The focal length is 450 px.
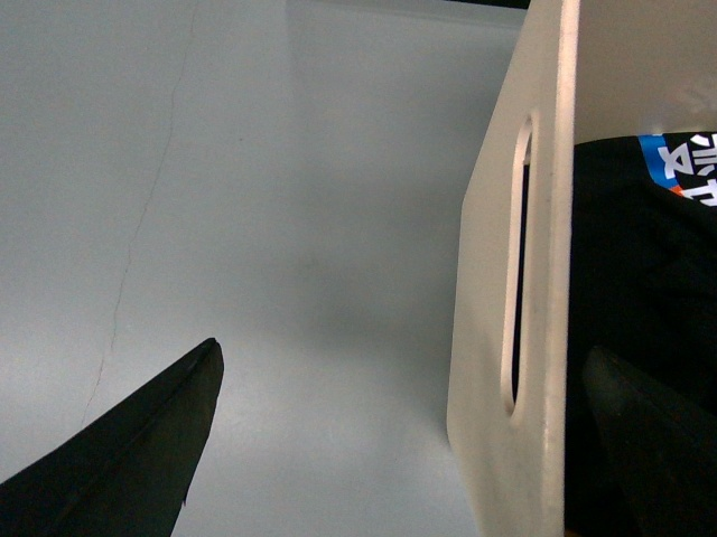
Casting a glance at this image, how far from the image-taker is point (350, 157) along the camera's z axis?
13.11 inches

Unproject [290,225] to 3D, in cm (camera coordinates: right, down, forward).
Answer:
(-4.9, -3.6, 32.8)

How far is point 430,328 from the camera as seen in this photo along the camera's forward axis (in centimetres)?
30.7

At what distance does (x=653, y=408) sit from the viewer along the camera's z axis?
0.256ft

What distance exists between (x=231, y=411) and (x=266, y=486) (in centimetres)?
5.5

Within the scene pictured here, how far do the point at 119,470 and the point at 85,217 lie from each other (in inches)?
13.21

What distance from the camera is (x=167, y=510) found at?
0.081m

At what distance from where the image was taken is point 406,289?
1.028 feet

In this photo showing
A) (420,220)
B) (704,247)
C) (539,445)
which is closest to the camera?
(539,445)

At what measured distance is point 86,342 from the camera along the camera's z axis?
325mm

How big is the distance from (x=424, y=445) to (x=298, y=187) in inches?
7.96

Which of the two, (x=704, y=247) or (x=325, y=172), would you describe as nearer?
(x=704, y=247)

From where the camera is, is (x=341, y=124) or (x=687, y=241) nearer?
(x=687, y=241)

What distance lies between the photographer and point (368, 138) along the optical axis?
1.097 ft

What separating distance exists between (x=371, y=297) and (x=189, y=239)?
14.2 centimetres

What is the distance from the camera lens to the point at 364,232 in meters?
0.323

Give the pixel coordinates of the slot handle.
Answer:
[519, 269]

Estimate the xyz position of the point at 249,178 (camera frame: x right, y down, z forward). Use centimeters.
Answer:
(-8.2, -7.3, 33.7)
